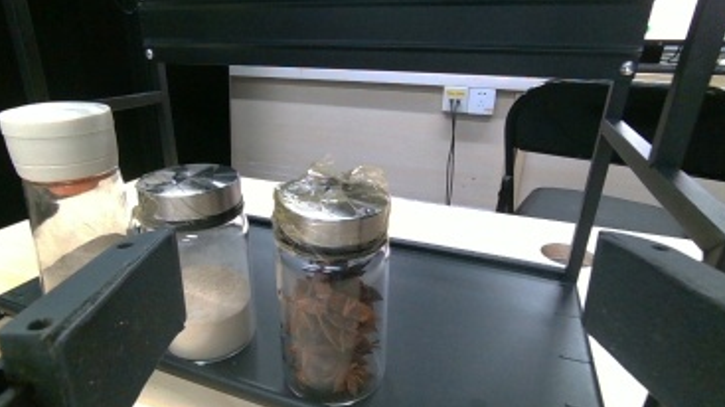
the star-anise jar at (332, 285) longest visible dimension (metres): 0.14
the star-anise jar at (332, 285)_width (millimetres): 63
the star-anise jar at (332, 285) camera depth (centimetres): 22
